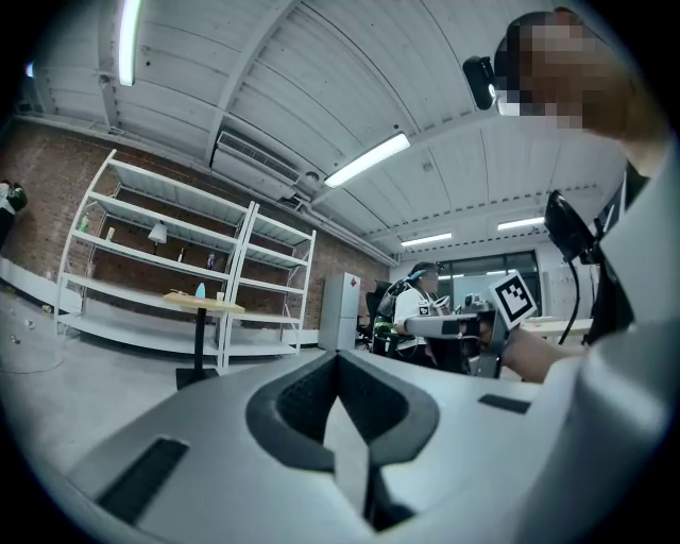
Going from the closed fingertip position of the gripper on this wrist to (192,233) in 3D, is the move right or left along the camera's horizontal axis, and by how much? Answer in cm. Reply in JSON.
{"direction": "left", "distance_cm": 172.5}

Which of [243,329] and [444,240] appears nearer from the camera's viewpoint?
[243,329]

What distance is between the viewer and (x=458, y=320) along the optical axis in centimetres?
18.2

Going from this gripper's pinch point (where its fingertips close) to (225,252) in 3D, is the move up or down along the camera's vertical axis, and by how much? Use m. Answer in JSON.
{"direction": "up", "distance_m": 0.341}

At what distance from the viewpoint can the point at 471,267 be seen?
396.3cm

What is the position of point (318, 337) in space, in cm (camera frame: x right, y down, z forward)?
(-41.1, 130.2, 303.6)

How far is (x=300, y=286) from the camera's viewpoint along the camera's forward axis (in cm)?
298.2

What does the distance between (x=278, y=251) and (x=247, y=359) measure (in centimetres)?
178.8

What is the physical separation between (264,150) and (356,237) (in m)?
2.51

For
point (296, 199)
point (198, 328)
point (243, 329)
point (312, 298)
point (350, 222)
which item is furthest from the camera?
point (350, 222)

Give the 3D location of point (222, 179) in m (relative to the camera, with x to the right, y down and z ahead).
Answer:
(-1.794, -1.439, 1.946)

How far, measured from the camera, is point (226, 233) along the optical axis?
2.07m

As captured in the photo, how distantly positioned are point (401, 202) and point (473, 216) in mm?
1476

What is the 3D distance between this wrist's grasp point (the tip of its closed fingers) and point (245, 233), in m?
2.05

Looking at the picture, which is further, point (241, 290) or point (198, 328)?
point (241, 290)

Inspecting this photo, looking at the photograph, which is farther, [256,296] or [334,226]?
[334,226]

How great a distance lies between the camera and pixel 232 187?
2163 mm

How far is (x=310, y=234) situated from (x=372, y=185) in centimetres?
154.5

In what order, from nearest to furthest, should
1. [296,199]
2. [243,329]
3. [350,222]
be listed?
[243,329]
[296,199]
[350,222]

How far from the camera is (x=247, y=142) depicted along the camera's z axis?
1543 millimetres

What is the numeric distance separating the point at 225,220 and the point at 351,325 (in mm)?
2793

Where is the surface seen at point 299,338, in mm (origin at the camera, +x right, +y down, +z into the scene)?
(-551, 921, 2088)

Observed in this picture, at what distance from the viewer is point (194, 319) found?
1662 millimetres

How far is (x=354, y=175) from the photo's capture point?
1.89 metres

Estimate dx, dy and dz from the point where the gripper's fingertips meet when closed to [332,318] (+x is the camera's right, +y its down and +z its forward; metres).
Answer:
(-0.136, 0.809, 2.799)

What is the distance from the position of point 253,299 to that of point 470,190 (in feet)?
13.24

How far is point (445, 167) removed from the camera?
184.1cm
